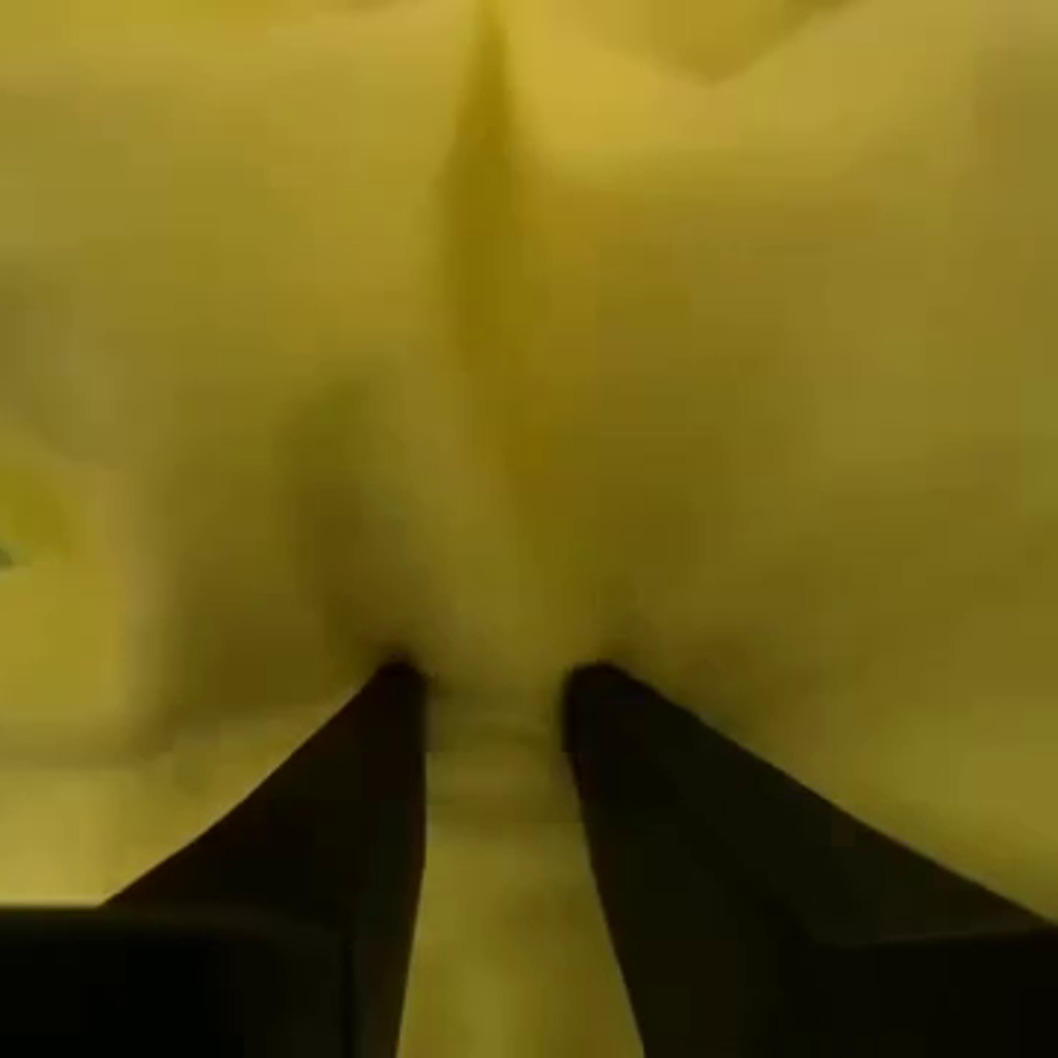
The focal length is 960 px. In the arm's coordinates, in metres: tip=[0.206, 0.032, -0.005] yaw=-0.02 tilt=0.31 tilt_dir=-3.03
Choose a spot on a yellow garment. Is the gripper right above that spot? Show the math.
Yellow garment: at (492, 636)
Going straight down, the gripper lands at: (504, 691)
Gap right in the picture ≈ -0.002 m
Gap up in the picture ≈ 0.007 m
Picture right, in the arm's axes = (cos(yaw), sin(yaw)) = (cos(-0.02), sin(-0.02)) = (1.000, -0.020)
Picture up, in the arm's axes = (-sin(yaw), cos(yaw)) = (0.020, 1.000)
Move = gap right * picture right + gap up * picture up = -0.002 * (1.000, -0.020) + 0.007 * (0.020, 1.000) = (-0.002, 0.007) m
Goal = tip + move = (0.206, 0.032) + (-0.002, 0.007) = (0.204, 0.039) m
Distance to move = sqrt((-0.002)^2 + 0.007^2) = 0.007 m
Lined up (within 0.02 m)? 0.007 < 0.02, so yes
